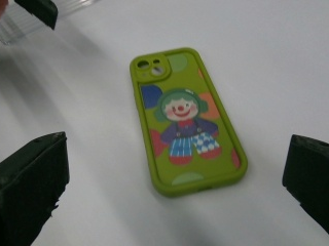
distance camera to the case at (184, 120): 19.5 centimetres
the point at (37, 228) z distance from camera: 6.5 centimetres
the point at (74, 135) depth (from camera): 20.4 centimetres
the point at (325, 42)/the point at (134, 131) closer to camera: the point at (134, 131)
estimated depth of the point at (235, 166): 17.2 centimetres
